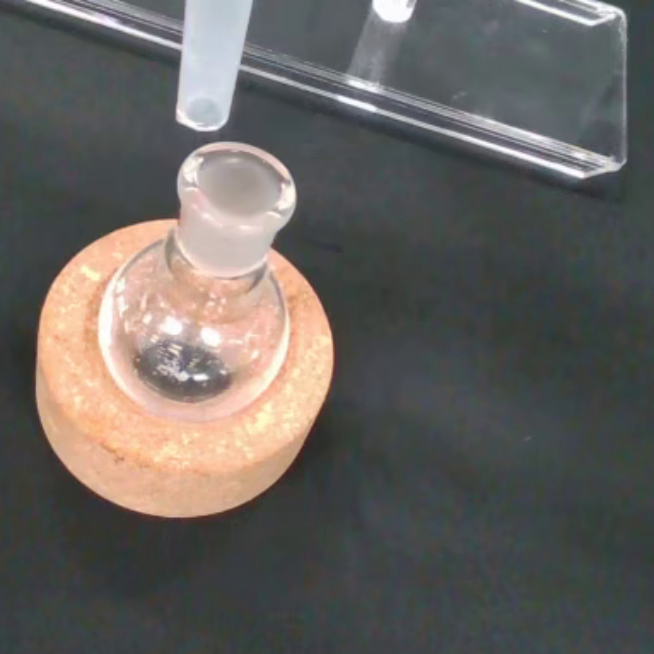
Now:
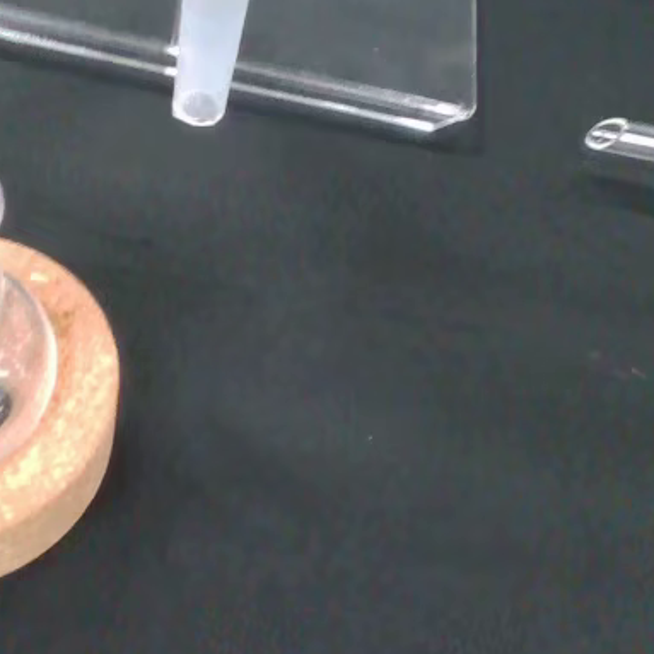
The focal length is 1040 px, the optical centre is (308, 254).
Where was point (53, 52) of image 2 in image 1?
[260, 78]
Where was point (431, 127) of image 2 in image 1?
[583, 174]
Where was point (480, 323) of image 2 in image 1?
[625, 351]
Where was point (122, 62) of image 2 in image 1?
[317, 92]
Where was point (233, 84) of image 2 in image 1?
[410, 120]
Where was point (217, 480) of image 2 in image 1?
[397, 457]
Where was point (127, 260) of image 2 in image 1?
[321, 262]
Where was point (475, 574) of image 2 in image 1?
[618, 566]
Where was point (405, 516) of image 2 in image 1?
[558, 509]
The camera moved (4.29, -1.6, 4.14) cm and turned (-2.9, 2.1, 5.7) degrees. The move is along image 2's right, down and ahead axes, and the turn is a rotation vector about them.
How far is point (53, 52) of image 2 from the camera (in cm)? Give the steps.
Match in image 1: (260, 78)
Lens distortion: small
Without the rotation = (260, 78) rotated by (2.9, -2.1, -5.7) degrees = (201, 31)
Disparity in x = 201 − 53 = 148 px
Pixels from centre = 201 − 308 = -107 px
Depth = (focal length × move right − pixels from centre × move ahead) ÷ disparity = (1040 × 4.29 − (-107) × 4.14) ÷ 148 = (4461.6 − (-442.98)) ÷ 148 = 4904.58 ÷ 148 = 33.1 cm
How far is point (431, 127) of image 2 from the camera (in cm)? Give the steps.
Match in image 1: (583, 174)
Lens distortion: small
Without the rotation = (583, 174) rotated by (2.9, -2.1, -5.7) degrees = (532, 97)
Disparity in x = 532 − 431 = 101 px
Pixels from centre = 532 − 308 = 224 px
Depth = (focal length × move right − pixels from centre × move ahead) ÷ disparity = (1040 × 4.29 − 224 × 4.14) ÷ 101 = (4461.6 − 927.36) ÷ 101 = 3534.24 ÷ 101 = 35.0 cm
